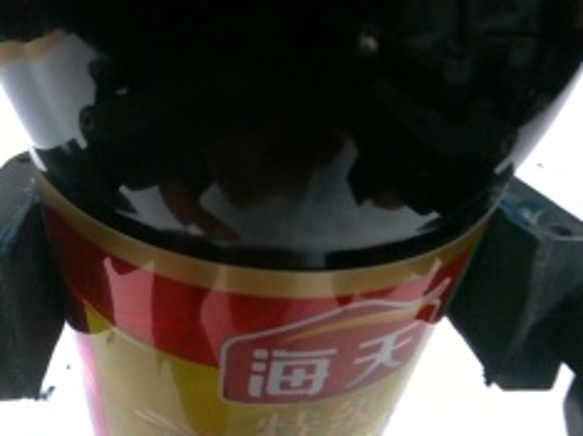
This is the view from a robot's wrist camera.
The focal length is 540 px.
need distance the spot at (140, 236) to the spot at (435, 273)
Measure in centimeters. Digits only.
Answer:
3.9
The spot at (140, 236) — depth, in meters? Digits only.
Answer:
0.064
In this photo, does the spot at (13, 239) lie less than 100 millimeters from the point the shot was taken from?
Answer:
Yes.
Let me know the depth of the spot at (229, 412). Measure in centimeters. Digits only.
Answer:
7.9
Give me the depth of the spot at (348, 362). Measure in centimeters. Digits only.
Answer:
7.7
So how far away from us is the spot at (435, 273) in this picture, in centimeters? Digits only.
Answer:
7.5
